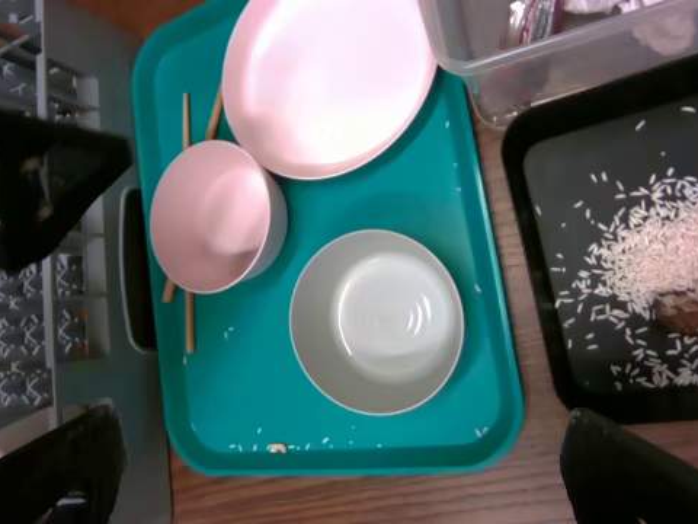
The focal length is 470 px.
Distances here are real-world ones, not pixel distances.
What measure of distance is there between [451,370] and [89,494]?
24.5 centimetres

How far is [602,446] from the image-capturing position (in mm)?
82

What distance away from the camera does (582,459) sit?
88 millimetres

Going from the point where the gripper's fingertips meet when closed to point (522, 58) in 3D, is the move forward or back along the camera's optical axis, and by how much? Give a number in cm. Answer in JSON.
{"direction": "forward", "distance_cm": 12.6}

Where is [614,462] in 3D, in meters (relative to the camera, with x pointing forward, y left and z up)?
(0.078, -0.044, -0.033)

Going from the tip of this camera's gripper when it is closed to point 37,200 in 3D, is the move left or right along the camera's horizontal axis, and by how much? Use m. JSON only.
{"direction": "left", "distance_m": 0.134}

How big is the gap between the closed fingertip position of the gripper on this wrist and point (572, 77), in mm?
237

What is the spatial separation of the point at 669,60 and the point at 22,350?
606 mm

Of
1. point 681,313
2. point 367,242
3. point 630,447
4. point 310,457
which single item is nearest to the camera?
point 630,447

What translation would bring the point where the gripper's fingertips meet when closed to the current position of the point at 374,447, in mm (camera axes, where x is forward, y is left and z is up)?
(253, -20, -102)

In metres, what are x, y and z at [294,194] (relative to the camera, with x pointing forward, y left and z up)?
(0.387, 0.045, 0.055)

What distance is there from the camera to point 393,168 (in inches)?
13.91

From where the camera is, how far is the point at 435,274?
328mm

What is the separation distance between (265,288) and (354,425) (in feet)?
0.428

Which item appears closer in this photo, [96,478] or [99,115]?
[96,478]

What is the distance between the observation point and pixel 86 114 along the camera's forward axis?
16.17 inches

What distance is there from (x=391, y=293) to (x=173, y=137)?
26.2cm

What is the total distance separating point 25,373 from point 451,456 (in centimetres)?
45.0

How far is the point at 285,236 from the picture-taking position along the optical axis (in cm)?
38.1

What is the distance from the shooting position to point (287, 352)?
1.255 feet

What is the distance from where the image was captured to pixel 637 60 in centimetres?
24.3

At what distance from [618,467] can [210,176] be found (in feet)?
1.184

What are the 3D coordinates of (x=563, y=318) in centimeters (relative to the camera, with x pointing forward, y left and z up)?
(30.2, -13.6, -3.6)

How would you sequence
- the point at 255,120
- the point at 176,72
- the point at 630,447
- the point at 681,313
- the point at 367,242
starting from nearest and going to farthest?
the point at 630,447 → the point at 681,313 → the point at 367,242 → the point at 255,120 → the point at 176,72

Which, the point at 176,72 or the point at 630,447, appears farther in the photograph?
the point at 176,72

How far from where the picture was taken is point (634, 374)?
285 mm

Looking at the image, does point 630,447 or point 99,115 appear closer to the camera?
point 630,447
